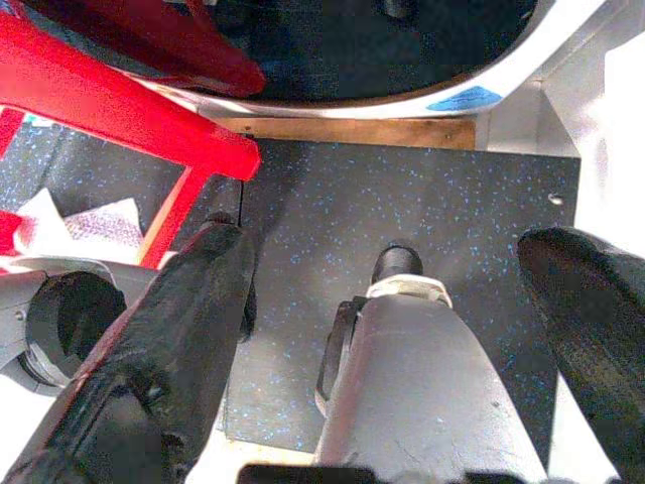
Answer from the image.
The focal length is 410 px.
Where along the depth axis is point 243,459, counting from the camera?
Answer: About 678 millimetres.
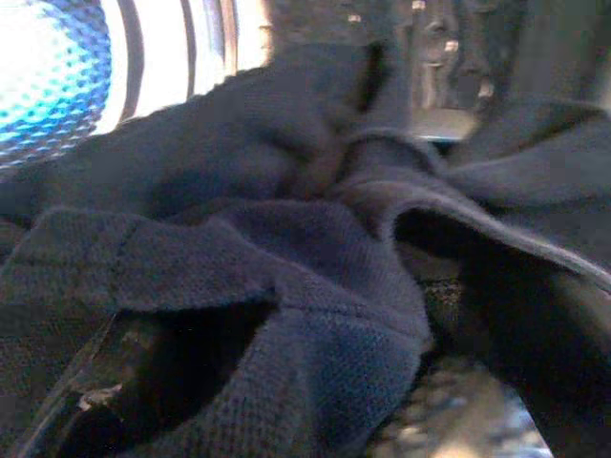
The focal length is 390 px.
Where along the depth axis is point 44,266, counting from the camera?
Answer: About 62 millimetres.
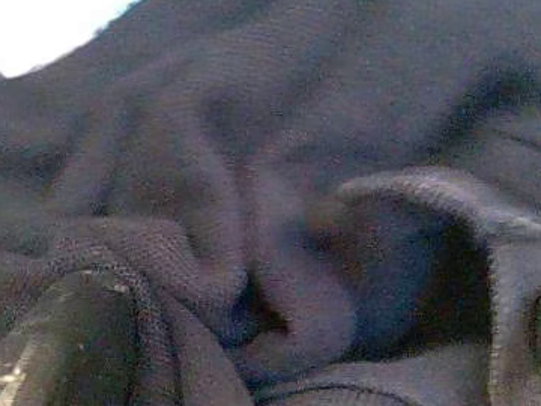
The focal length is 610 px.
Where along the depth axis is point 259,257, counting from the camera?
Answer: About 103 millimetres.
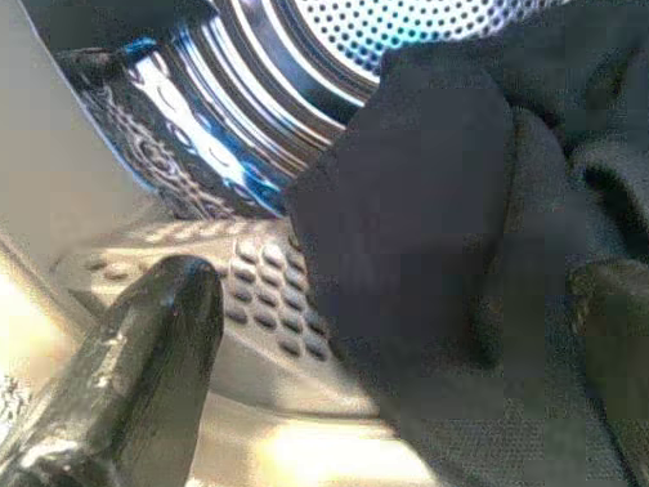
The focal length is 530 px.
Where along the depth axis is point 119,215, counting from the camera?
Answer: About 127 millimetres.
